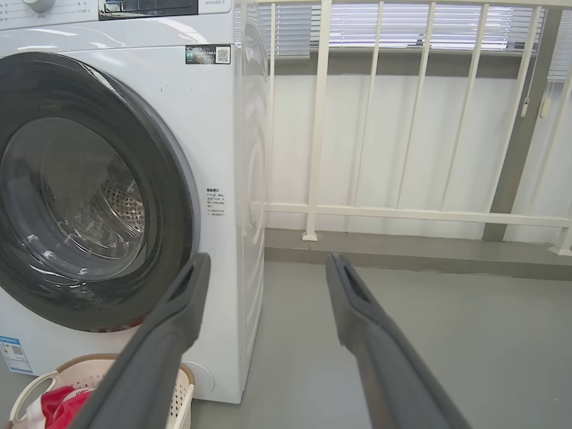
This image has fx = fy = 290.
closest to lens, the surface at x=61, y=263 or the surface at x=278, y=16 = The surface at x=61, y=263.
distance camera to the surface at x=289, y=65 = 1.378 m.
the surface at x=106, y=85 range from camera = 0.398 m.
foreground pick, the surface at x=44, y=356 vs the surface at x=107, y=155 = The surface at x=107, y=155.
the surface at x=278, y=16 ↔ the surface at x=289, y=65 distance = 0.193 m.
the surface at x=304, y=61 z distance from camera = 1.370 m.
